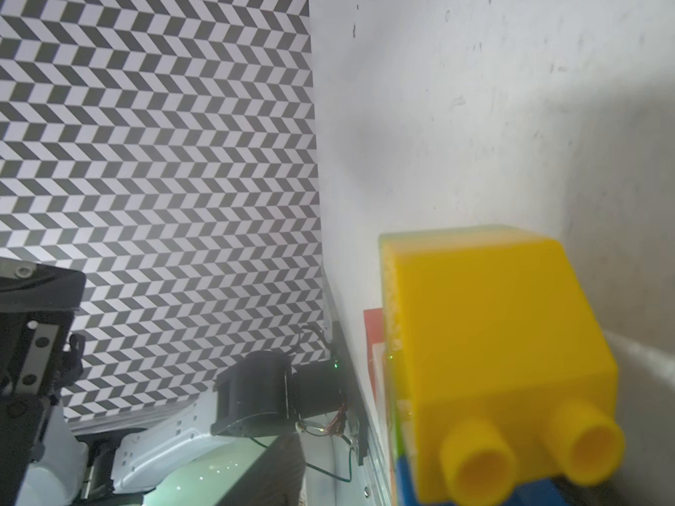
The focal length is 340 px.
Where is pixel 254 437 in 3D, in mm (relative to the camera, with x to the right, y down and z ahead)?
(-94, 202, 416)

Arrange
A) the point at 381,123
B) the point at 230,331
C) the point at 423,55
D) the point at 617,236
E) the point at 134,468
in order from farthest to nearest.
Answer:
1. the point at 230,331
2. the point at 134,468
3. the point at 381,123
4. the point at 423,55
5. the point at 617,236

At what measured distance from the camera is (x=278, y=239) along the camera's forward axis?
651mm

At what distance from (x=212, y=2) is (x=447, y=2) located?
0.54 metres

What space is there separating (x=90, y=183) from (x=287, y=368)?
1.408ft

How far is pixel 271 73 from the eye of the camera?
55.8 centimetres

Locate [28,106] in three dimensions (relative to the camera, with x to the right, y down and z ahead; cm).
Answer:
(-42.9, -19.3, 52.9)

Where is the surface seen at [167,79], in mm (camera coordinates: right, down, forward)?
(-252, -246, 540)

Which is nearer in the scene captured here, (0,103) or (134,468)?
(134,468)

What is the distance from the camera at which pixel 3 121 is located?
53.2 cm

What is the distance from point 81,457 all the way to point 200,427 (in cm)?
17.4

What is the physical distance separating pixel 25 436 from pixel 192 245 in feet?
1.46

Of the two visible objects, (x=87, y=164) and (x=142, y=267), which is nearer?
(x=87, y=164)

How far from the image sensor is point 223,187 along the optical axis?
604 mm

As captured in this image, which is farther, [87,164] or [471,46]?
[87,164]

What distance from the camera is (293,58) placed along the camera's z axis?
21.87 inches

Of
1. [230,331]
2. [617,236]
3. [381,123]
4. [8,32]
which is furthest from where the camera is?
[230,331]

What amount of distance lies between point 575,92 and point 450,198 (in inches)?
2.19

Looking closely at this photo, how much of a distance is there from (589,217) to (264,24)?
23.47 inches

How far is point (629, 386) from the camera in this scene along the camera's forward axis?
0.06m

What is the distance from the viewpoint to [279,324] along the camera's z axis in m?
0.72

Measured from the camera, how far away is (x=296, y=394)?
39.1 centimetres

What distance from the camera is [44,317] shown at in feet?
0.74
